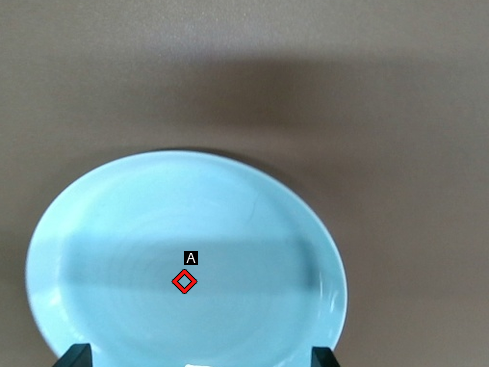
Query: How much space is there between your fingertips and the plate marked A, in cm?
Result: 7.3 centimetres
